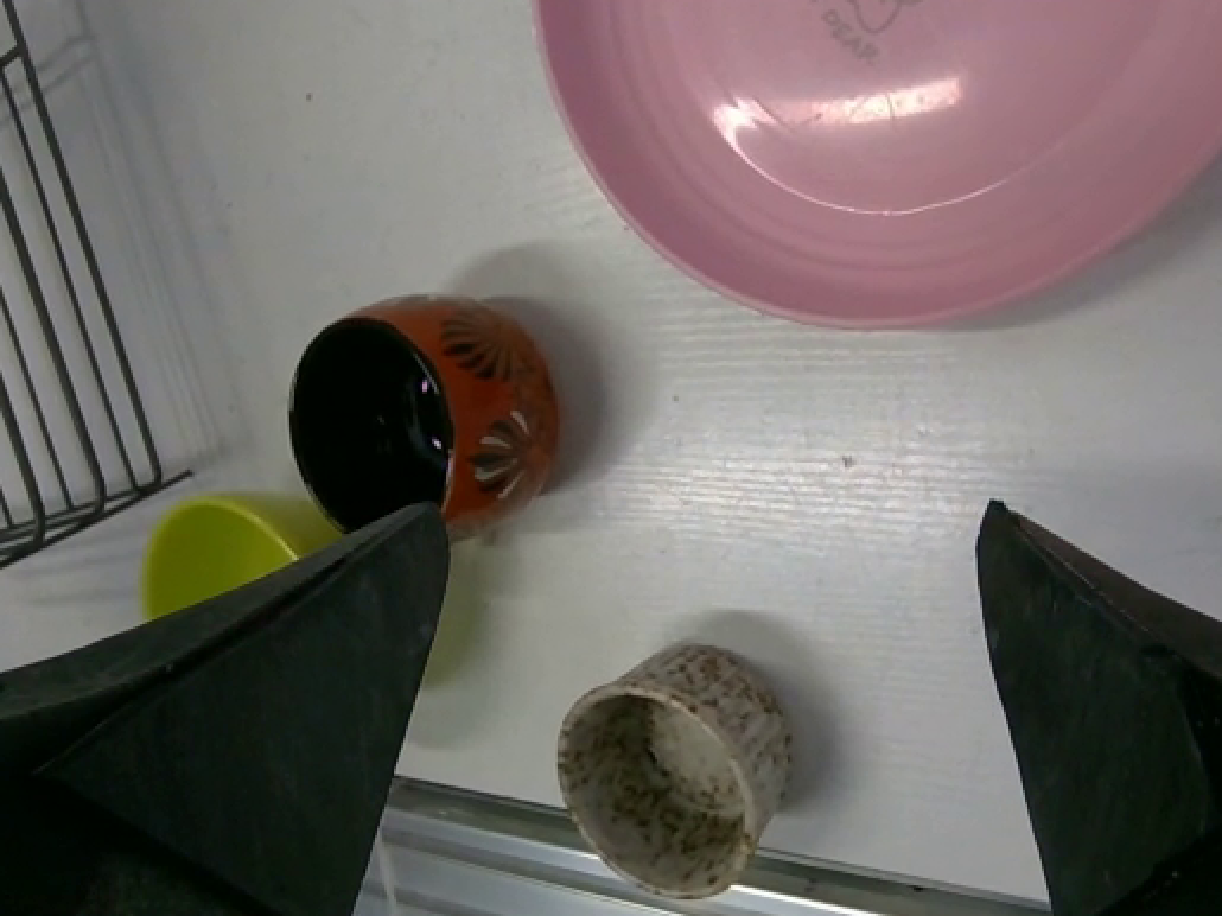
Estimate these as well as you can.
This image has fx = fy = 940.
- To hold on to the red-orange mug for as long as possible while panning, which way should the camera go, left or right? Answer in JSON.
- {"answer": "left"}
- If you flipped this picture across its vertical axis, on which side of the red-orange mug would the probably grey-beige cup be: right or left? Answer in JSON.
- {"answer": "left"}
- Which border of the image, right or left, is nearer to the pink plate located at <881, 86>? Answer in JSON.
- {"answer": "right"}
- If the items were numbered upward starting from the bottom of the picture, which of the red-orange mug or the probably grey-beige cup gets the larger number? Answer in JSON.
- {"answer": "the red-orange mug"}
